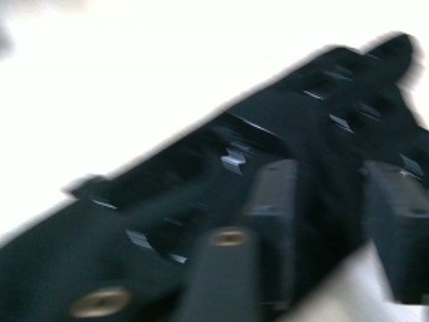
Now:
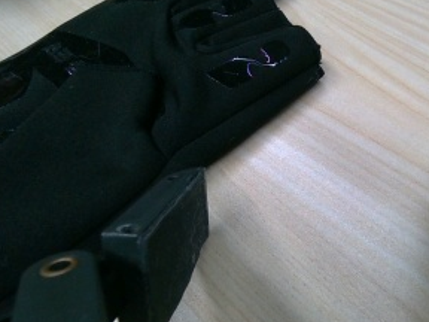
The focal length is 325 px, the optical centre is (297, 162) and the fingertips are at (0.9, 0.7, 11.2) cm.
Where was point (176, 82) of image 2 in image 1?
[336, 181]
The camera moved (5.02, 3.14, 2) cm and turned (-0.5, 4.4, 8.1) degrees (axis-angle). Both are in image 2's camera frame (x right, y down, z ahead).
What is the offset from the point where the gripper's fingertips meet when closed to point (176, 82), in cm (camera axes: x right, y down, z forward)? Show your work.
In image 1: (336, 181)
Lens distortion: small
Without the rotation = (336, 181) rotated by (0.5, -4.4, -8.1) degrees = (313, 174)
Parallax in x = 313 - 176 = 137 px
Pixels from centre = 313 - 297 = 16 px
Depth = (focal length * move right - pixels from centre * move ahead) / parallax = (325 * 5.02 - 16 * 2) / 137 = (1631.5 - 32) / 137 = 1599.5 / 137 = 11.7 cm
Right of the camera = (x - centre x) * depth / focal length = (176 - 297) * 11.7 / 325 = -4.4 cm
Down from the camera = (y - centre y) * depth / focal length = (82 - 162) * 11.7 / 325 = -2.9 cm
Offset = (right, down, depth) - fingertips = (-4.4, -2.9, 11.7) - (0.9, 0.7, 11.2) = (-5.3, -3.6, 0.5) cm
Between the fingers? no
